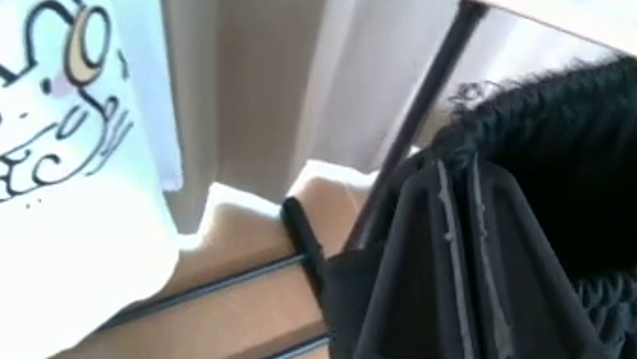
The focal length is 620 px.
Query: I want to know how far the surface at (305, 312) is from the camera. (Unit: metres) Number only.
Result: 1.155
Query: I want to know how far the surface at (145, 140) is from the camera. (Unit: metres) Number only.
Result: 0.612
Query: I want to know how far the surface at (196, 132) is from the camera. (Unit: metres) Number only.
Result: 0.961
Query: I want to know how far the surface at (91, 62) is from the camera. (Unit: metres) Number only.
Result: 0.461
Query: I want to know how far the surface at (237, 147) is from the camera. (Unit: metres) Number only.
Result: 1.077
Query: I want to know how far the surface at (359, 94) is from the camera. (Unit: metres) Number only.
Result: 1.070
